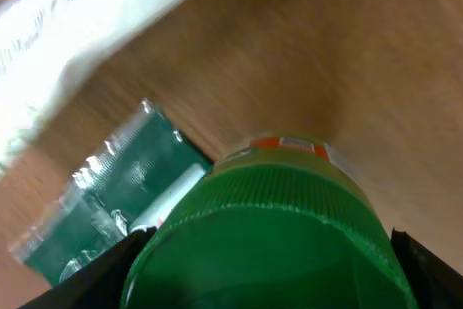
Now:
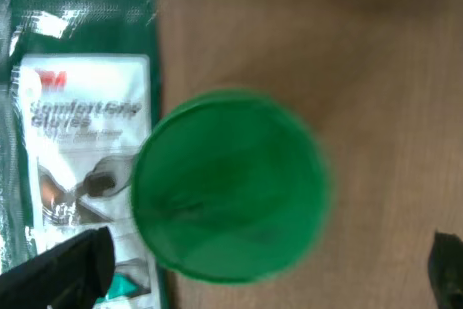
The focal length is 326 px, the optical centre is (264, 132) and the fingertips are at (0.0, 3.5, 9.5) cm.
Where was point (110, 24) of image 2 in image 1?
[158, 163]
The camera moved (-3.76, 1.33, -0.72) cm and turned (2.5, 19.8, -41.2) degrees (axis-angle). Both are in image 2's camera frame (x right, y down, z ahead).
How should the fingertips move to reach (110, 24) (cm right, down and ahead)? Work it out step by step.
In image 1: (158, 163)
Lens distortion: small
Corrected for the turn = (158, 163) rotated by (-2.5, -19.8, 41.2) degrees = (24, 46)
Shift in x = 24 - 110 = -86 px
Pixels from centre = 24 - 264 = -240 px
Depth = (focal length × move right - pixels from centre × move ahead) / shift = (326 × (-3.76) - (-240) × (-0.72)) / (-86) = (-1225.76 - 172.8) / (-86) = -1398.56 / (-86) = 16.3 cm
Right of the camera = (x - centre x) × depth / focal length = (110 - 264) × 16.3 / 326 = -7.7 cm
Down from the camera = (y - centre y) × depth / focal length = (24 - 132) × 16.3 / 326 = -5.4 cm
From the fingertips = (right, down, depth) - fingertips = (-7.7, -5.4, 16.3) - (0.0, 3.5, 9.5) = (-7.7, -8.9, 6.8) cm
Between the fingers? no
